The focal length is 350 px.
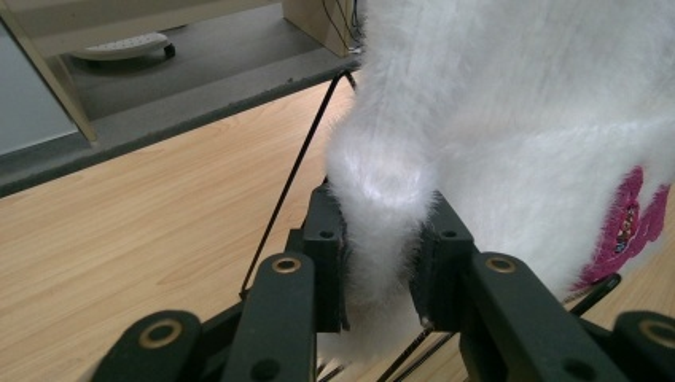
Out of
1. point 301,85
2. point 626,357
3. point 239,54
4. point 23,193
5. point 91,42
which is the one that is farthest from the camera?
point 239,54

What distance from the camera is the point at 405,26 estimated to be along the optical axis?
0.229ft

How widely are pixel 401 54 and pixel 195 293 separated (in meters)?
0.277

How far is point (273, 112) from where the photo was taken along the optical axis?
0.452 metres

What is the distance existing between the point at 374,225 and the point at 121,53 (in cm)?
176.3

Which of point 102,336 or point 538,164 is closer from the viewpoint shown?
point 538,164

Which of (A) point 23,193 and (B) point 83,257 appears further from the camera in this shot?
(A) point 23,193

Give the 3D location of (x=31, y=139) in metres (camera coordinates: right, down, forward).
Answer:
(-0.995, -0.166, 1.114)

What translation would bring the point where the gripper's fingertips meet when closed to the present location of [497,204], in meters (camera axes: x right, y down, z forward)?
(0.045, -0.002, 0.006)

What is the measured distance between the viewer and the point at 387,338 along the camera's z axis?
0.333ft

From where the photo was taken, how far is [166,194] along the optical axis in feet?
1.165

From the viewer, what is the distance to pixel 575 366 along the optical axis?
0.045 metres

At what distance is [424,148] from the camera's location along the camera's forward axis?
0.274 ft

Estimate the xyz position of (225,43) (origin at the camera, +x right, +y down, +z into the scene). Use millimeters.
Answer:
(-563, -745, 1743)

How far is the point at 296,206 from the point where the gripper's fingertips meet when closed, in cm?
24.4

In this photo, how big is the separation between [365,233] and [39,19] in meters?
1.308

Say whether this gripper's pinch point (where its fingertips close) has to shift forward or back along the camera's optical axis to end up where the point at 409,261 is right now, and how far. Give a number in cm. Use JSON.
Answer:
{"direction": "back", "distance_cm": 2.3}

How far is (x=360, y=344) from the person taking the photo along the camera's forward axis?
0.100 metres

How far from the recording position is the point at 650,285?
305mm

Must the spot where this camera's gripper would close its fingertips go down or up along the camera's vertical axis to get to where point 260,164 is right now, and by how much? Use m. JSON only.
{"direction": "up", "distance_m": 0.035}

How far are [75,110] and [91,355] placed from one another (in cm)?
119.7

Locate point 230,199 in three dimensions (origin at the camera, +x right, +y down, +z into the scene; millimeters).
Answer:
(-109, 10, 354)

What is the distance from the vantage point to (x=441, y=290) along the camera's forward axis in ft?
0.257

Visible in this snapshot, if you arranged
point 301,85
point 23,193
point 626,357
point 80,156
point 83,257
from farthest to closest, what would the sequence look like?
point 301,85, point 80,156, point 23,193, point 83,257, point 626,357

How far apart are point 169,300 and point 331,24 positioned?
1601 millimetres

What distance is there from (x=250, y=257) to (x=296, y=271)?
257 millimetres

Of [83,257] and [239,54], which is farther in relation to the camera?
[239,54]
